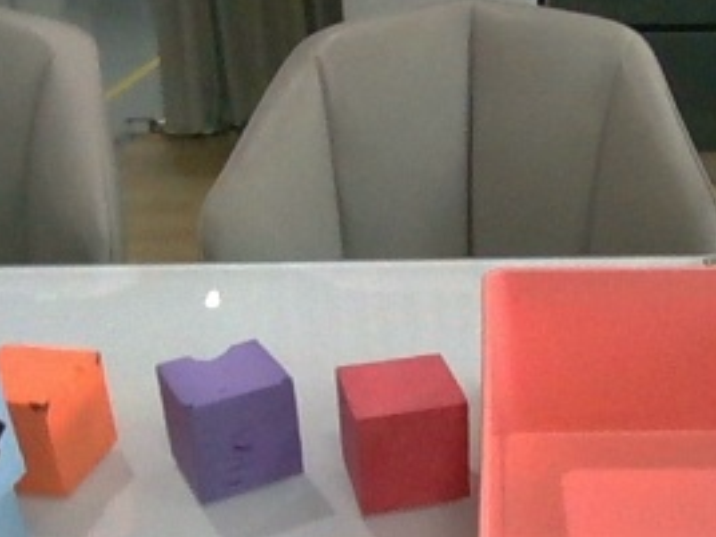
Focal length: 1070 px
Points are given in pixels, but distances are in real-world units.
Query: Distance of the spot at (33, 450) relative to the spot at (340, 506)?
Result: 0.166 metres.
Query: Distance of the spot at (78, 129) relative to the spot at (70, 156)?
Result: 0.027 metres.
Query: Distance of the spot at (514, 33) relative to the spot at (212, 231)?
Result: 0.355 metres.
